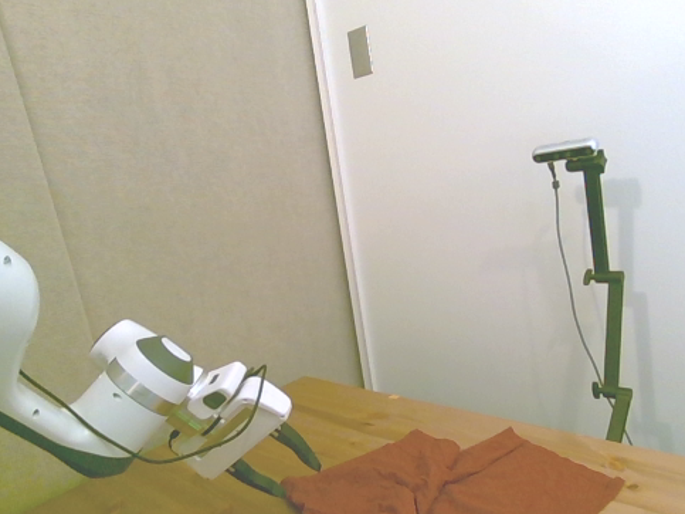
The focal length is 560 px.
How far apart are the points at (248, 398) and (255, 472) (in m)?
0.163
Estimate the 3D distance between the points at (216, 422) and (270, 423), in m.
0.075
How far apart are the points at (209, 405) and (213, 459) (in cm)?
11.8
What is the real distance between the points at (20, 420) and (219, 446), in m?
0.288
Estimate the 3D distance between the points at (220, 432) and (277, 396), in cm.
10.6
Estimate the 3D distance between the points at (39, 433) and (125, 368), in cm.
10.9
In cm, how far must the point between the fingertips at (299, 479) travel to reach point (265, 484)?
5.3
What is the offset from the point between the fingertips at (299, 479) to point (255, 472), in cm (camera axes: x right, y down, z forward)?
-6.7, -1.1, 0.1
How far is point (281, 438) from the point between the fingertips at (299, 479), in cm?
9.3
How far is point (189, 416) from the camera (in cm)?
76.1
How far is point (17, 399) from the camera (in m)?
0.562
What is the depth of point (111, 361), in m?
0.690
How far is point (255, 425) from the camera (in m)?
0.787
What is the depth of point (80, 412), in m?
0.650
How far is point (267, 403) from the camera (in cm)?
76.2
